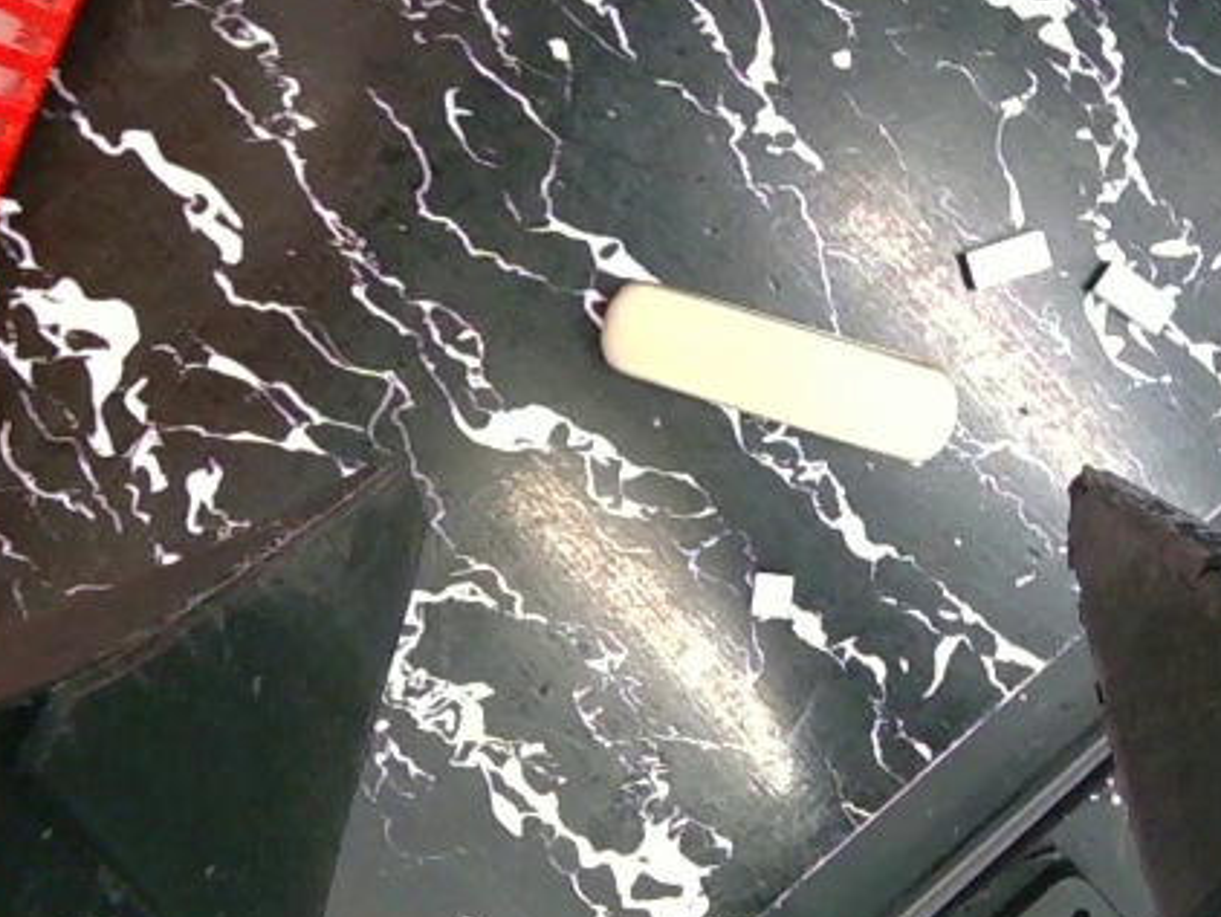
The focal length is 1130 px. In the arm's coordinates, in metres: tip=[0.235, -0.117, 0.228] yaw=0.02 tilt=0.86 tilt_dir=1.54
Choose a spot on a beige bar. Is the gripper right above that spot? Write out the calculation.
Beige bar: at (776, 371)
Where the gripper would land: (710, 405)
Offset right in the picture: about 0.018 m
Offset up in the picture: about 0.010 m
Picture right, in the arm's axes = (cos(yaw), sin(yaw)) = (cos(0.02), sin(0.02)) = (1.000, 0.020)
Picture up, in the arm's axes = (-sin(yaw), cos(yaw)) = (-0.020, 1.000)
Move = offset right * picture right + offset up * picture up = 0.018 * (1.000, 0.020) + 0.010 * (-0.020, 1.000) = (0.018, 0.010) m
Goal = tip + move = (0.235, -0.117) + (0.018, 0.010) = (0.253, -0.107) m
Distance to move = sqrt(0.018^2 + 0.010^2) = 0.021 m
Lined up (within 0.02 m)? 0.021 >= 0.02, so no
